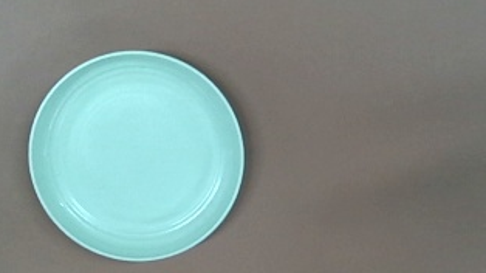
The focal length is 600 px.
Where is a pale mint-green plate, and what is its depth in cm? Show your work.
Pixel: (136, 146)
Opposite edges: (30, 155), (243, 155)
Size in pixels = 243 - 30 = 213 px
Actual size ≈ 19.9 cm
Distance from the camera = focal length * actual size / size in pixels = 600 * 19.9 / 213 = 56.1 cm
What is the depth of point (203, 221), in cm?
57.9
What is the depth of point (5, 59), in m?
0.557
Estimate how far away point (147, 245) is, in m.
0.586
